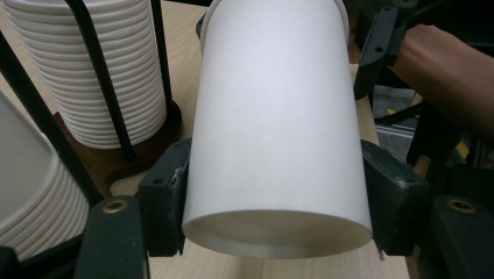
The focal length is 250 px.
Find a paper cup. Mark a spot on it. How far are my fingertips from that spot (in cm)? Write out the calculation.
Where the fingertips would meet: at (270, 154), depth ≈ 11.2 cm
Paper cup: at (276, 206), depth ≈ 5.5 cm
Ahead = object depth − fingertip depth = 5.5 − 11.2 = -5.7 cm
Right of the fingertips ≈ -0.4 cm
Down from the fingertips ≈ 0.8 cm
Distance = √(ahead² + right² + down²) = √((-5.7)² + (-0.4)² + 0.8²) = 5.8 cm
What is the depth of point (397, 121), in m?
1.175
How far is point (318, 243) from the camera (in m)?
0.082
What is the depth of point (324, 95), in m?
0.069
